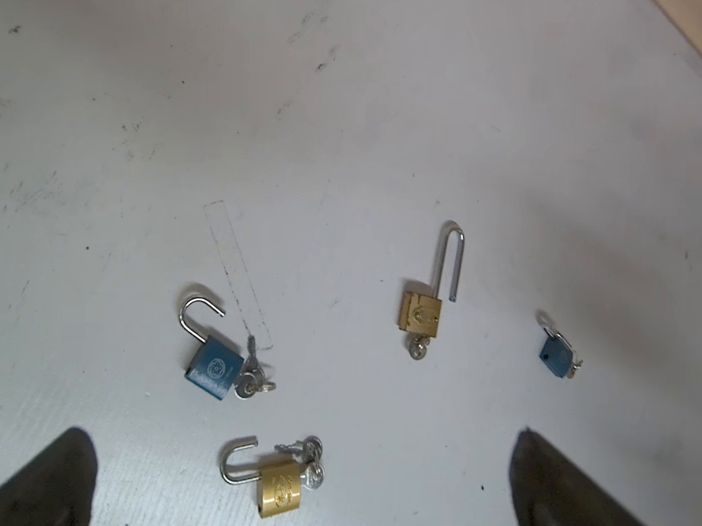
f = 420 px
Could you tell me how far to the left or right the key at 419,347 is from the fingers?

right: 8.5cm

Tell me the along-axis distance from the gripper's tips to the key at 419,347.

16.5cm

